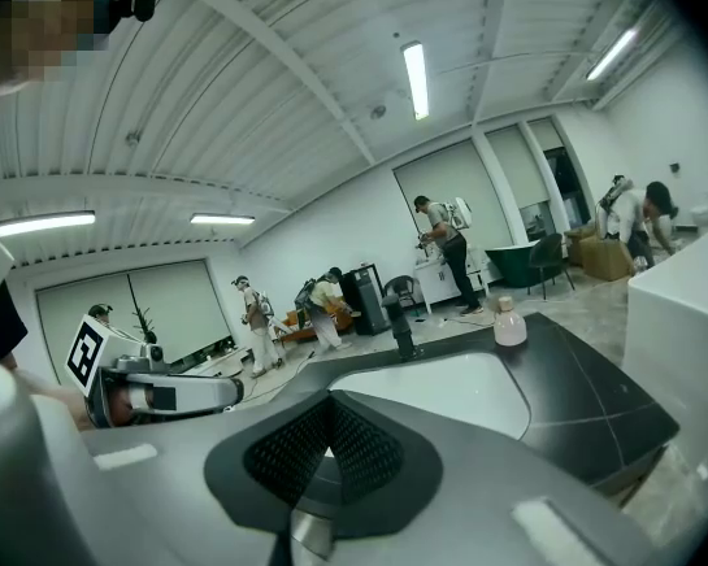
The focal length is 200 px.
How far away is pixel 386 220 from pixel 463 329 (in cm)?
228.1

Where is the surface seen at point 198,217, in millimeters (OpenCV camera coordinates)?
(-2068, -926, 2138)

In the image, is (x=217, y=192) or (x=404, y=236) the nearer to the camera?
(x=217, y=192)

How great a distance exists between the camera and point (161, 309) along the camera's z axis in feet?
8.989

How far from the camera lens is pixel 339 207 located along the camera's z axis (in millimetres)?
3707

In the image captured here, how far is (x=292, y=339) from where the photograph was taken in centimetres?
397.2

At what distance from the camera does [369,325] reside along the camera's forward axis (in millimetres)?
2901

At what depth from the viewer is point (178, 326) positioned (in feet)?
9.748

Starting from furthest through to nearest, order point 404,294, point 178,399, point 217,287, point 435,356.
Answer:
point 217,287
point 404,294
point 435,356
point 178,399

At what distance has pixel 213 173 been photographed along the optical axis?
6.547 feet

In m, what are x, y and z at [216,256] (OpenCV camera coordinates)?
(-3.190, -0.671, 3.961)

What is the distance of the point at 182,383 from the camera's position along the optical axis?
0.122 meters

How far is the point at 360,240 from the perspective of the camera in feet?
12.076

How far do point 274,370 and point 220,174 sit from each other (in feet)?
9.688

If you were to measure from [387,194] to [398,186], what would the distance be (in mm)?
232

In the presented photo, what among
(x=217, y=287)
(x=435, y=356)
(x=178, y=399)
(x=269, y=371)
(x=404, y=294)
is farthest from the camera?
(x=217, y=287)

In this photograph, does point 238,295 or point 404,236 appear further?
point 238,295

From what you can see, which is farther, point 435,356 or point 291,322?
point 291,322

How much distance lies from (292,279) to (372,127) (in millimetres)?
3251

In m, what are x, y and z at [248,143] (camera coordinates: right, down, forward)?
(-1.179, -1.651, 1.853)

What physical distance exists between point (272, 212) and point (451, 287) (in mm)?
3834

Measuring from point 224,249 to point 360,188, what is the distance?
3459 millimetres

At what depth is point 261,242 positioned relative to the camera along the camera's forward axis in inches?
172.90
